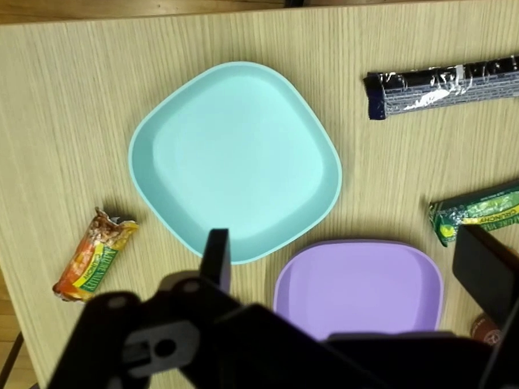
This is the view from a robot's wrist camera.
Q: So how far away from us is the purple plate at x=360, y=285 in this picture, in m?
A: about 0.483 m
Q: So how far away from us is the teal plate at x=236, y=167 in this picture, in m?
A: about 0.434 m
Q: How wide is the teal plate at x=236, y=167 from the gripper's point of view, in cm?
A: about 18.6 cm
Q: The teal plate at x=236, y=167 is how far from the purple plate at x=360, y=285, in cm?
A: about 20.0 cm
